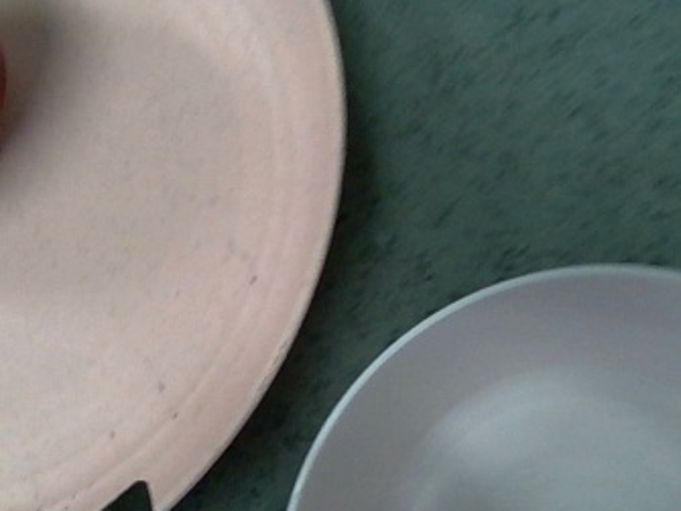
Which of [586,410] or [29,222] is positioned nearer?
[586,410]

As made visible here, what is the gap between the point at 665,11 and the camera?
0.712 feet

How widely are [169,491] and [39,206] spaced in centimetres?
9.6

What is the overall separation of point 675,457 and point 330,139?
0.11 meters

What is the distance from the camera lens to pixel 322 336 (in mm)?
206

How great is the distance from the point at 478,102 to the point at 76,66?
0.382 feet

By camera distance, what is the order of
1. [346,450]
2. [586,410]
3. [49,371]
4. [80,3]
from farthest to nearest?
[80,3] > [49,371] > [586,410] > [346,450]

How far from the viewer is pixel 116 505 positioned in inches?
3.71

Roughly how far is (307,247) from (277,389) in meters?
0.04

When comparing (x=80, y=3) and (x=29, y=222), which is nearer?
(x=29, y=222)

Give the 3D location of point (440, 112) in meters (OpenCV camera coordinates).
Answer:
(0.027, -0.038, 0.220)

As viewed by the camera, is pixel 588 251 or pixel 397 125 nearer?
pixel 588 251

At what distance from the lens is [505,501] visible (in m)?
0.18

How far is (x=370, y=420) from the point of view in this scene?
16.0 cm

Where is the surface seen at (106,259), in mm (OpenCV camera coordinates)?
(-63, 1, 220)

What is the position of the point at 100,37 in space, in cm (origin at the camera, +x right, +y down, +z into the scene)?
(-7.0, -6.3, 24.3)

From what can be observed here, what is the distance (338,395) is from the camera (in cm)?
19.9

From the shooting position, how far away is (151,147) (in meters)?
0.23

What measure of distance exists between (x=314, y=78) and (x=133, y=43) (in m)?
0.07

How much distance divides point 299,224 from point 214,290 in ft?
0.10

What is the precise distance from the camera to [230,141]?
8.79 inches

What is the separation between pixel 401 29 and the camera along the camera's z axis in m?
0.23

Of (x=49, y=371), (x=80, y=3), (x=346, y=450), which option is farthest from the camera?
(x=80, y=3)
